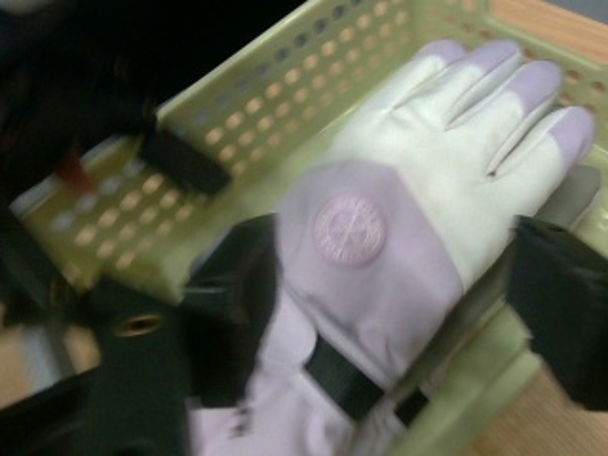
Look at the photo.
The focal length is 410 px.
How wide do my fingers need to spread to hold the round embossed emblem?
About 2.7 centimetres.
